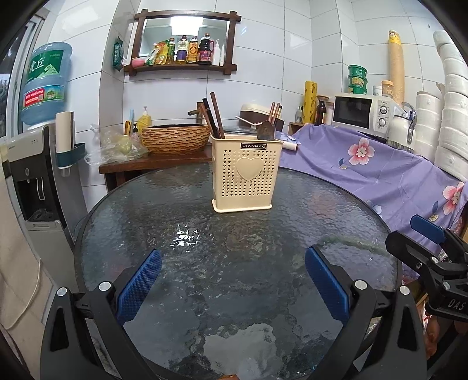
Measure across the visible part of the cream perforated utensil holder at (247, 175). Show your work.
Actual size ≈ 13.5 cm
Opposite edges: (212, 173), (276, 173)
Size in the image = 276 - 212 = 64 px
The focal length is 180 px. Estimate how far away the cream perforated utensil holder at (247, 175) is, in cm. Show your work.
Distance = focal length × actual size / size in the image = 180 × 13.5 / 64 = 38.0 cm
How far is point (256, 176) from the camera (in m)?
0.365
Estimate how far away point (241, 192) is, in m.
0.374
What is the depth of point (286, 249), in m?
0.284
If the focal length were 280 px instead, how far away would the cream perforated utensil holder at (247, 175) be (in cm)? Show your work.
Distance = focal length × actual size / size in the image = 280 × 13.5 / 64 = 59.1 cm
